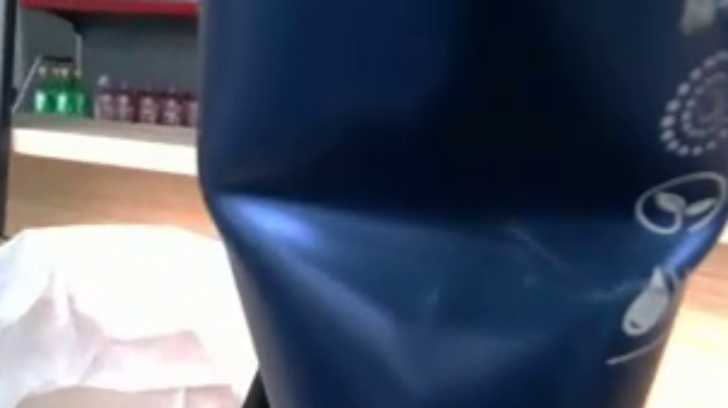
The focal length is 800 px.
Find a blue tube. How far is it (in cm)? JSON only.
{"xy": [471, 35], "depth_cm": 4.5}
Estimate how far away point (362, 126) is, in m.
0.050
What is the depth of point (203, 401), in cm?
50.0
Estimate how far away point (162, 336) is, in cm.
47.5
